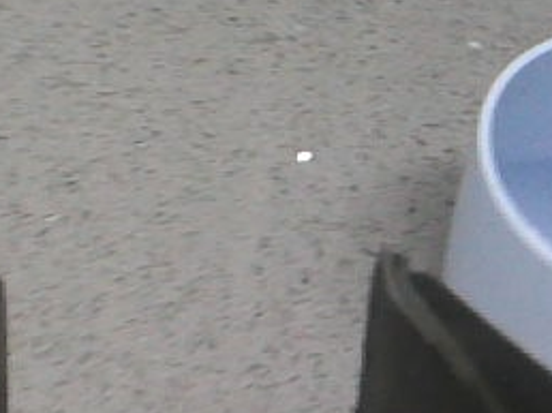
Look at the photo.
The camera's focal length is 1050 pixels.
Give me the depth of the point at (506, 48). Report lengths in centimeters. 40.5cm
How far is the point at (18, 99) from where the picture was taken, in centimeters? 37.7cm
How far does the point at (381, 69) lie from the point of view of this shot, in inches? 15.6in
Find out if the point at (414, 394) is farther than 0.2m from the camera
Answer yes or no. no
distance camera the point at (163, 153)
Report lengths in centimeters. 37.0cm
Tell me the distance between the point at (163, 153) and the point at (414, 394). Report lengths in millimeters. 274mm
